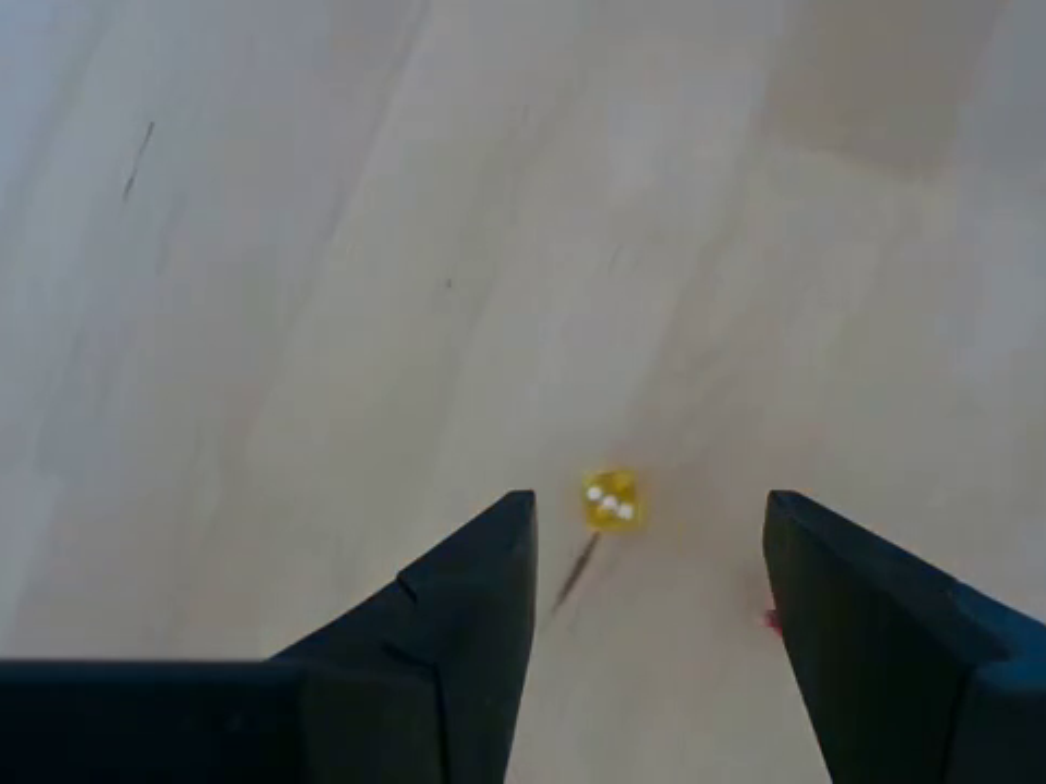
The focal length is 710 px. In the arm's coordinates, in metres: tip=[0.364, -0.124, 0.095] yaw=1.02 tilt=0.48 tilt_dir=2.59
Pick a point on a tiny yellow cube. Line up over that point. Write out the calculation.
Tiny yellow cube: pixel (615, 499)
Spot straight below the gripper: (615, 508)
Gap right in the image: about 0.001 m
Gap up in the image: about 0.003 m
Image right, in the arm's axes = (cos(yaw), sin(yaw)) = (cos(1.02), sin(1.02)) = (0.523, 0.852)
Image up, in the arm's axes = (-sin(yaw), cos(yaw)) = (-0.852, 0.523)
Move = gap right * image right + gap up * image up = 0.001 * (0.523, 0.852) + 0.003 * (-0.852, 0.523) = (-0.002, 0.002) m
New position = tip + move = (0.364, -0.124) + (-0.002, 0.002) = (0.362, -0.122) m
Distance to move = sqrt((-0.002)^2 + 0.002^2) = 0.003 m
Lined up already (within 0.02 m)? 0.003 < 0.02, so yes
